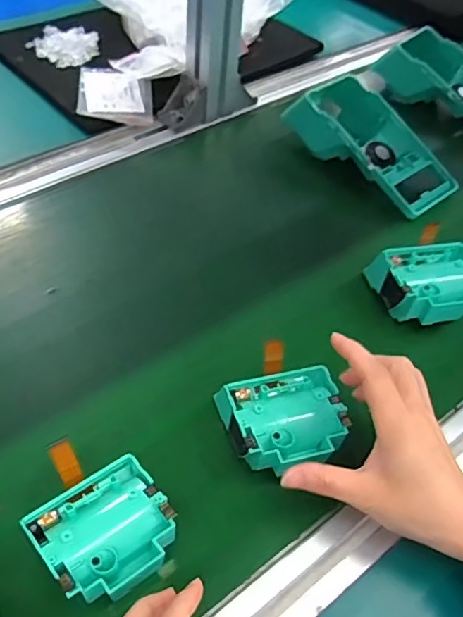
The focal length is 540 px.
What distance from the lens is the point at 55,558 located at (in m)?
0.266

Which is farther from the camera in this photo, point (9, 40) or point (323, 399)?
point (9, 40)

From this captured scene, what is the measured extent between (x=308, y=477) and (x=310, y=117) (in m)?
0.415

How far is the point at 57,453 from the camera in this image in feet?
0.977

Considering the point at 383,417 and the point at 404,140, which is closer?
the point at 383,417

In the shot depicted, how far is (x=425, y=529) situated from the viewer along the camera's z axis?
289 millimetres

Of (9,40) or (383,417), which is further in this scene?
(9,40)

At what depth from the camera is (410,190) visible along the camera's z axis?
0.581 metres

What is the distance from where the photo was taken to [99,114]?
601mm

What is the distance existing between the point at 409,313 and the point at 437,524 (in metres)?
0.198

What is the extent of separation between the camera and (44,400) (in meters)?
0.890

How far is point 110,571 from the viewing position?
0.272 meters

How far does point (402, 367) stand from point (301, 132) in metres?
0.363

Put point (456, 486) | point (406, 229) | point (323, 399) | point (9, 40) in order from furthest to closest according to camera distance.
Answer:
point (9, 40) > point (406, 229) > point (323, 399) > point (456, 486)

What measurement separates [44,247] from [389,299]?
1.916 ft

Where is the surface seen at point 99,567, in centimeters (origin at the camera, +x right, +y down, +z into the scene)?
(-7.2, 14.0, 26.9)

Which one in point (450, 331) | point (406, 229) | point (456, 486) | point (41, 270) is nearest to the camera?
point (456, 486)

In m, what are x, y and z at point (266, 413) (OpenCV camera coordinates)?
(0.023, 0.069, 0.344)

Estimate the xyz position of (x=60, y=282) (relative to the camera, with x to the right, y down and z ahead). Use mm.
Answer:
(-268, -36, 860)

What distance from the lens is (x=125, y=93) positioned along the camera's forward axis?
649 mm

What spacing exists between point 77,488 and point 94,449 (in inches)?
2.28

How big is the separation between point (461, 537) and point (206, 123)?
514mm

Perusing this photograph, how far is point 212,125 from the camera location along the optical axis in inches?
25.75
